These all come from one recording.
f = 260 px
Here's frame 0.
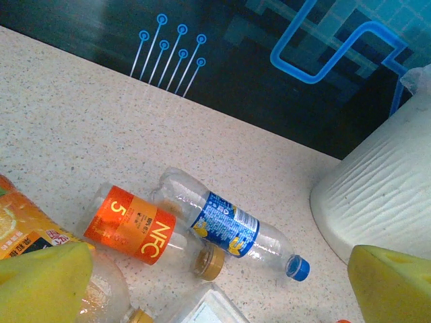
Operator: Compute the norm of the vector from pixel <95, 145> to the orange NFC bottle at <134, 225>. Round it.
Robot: 6 inches
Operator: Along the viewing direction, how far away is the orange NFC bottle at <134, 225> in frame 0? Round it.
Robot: 10 inches
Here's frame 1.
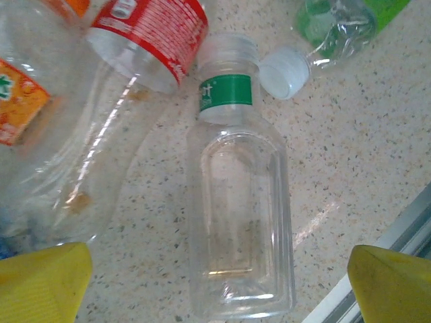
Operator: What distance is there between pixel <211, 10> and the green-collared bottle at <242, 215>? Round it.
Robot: 6 inches
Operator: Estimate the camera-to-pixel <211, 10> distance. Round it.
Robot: 8 inches
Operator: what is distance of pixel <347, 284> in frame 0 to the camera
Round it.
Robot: 17 inches
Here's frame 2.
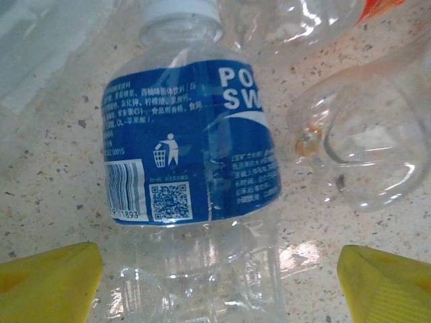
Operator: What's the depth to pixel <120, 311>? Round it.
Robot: 5 inches
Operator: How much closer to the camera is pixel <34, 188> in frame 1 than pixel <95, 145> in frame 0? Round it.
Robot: 7 inches
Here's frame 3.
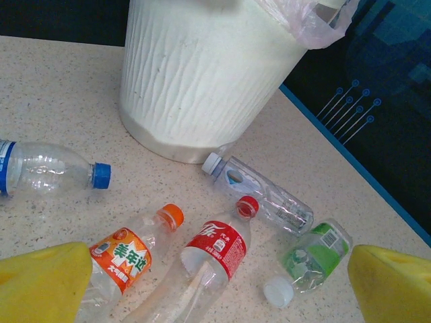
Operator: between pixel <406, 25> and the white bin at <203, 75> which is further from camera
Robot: pixel <406, 25>
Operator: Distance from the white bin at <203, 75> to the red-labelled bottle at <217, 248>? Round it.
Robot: 8 inches
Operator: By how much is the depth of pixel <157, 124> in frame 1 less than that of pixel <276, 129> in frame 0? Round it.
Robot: 17 inches
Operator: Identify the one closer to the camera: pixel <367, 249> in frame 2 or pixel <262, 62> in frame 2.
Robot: pixel <367, 249> in frame 2
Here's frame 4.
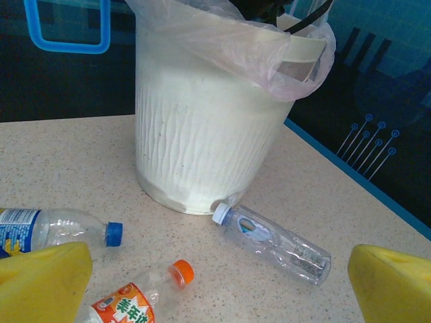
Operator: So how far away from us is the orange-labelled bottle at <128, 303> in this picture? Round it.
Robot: 10 inches
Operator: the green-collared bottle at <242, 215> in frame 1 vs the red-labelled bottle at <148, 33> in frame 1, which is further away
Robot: the green-collared bottle
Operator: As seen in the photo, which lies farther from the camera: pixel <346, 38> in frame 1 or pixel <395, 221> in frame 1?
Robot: pixel <395, 221> in frame 1
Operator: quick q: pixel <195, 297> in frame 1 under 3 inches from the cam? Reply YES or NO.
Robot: NO
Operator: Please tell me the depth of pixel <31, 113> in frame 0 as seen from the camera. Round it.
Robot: 14 inches
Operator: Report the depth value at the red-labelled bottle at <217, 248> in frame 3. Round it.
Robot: 11 inches
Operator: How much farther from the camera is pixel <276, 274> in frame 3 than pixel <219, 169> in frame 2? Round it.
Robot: 11 inches
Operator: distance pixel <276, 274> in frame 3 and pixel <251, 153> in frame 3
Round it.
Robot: 9 inches
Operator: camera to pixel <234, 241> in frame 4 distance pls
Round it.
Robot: 16 inches
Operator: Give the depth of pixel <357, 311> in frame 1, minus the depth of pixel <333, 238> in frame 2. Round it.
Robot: 1 inch
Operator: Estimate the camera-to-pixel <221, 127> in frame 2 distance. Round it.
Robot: 3 inches
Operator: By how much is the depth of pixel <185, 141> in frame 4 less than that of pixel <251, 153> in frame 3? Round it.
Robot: 7 inches
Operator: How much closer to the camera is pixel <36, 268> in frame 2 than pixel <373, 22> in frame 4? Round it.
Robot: 22 inches
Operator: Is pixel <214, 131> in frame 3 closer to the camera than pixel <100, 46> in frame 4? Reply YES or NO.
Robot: YES
